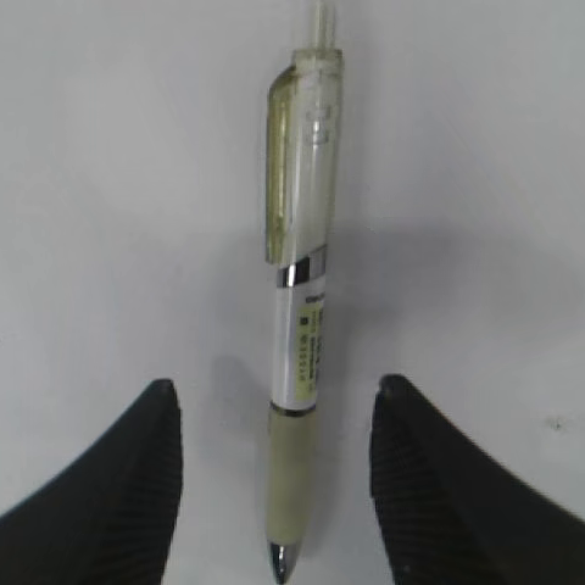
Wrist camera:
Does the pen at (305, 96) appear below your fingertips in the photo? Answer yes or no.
no
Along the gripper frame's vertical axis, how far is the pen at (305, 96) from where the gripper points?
up 2.1 in
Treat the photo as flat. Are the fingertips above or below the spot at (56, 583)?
above
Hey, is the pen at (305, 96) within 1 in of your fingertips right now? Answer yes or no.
no
